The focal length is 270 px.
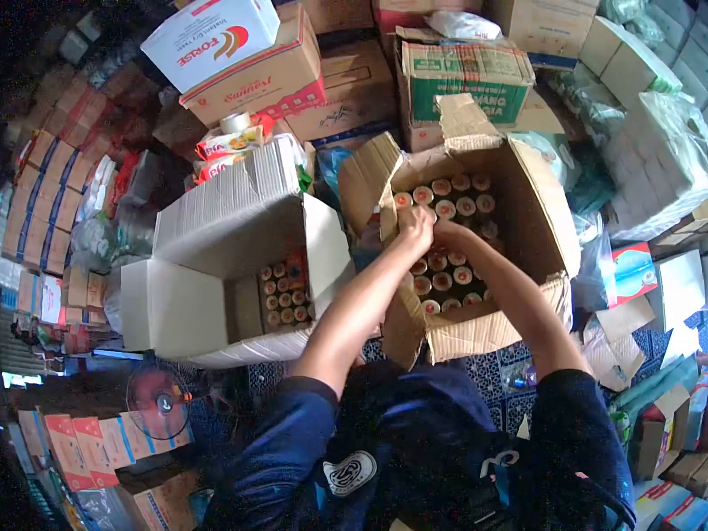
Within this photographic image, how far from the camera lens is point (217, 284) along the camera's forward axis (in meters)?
0.90

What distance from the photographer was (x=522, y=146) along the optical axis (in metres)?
0.46

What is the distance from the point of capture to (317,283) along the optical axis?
0.47m

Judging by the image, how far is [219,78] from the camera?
22.86 inches

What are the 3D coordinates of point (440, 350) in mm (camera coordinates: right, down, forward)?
(150, 150, 447)

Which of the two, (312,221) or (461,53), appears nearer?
(312,221)

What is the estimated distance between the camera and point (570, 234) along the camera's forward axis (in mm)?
437

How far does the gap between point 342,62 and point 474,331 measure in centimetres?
100.8

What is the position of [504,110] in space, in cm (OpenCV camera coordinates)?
(45.6, -49.3, 65.0)

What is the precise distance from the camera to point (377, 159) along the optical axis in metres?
0.51

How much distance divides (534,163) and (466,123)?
17.0 centimetres

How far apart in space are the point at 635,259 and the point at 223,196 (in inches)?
64.98

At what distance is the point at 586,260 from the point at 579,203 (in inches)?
14.47

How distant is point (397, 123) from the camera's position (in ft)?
3.02

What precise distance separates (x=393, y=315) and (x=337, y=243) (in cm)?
19.3

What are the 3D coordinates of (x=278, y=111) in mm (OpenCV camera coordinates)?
(-261, -505, 773)

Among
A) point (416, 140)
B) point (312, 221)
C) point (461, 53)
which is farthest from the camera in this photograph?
point (416, 140)

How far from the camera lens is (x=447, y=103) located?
1.663 feet

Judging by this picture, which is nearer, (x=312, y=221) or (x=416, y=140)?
(x=312, y=221)

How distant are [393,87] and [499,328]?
881 millimetres

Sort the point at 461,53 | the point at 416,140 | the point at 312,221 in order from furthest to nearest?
the point at 416,140 → the point at 461,53 → the point at 312,221

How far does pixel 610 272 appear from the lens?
34.80 inches
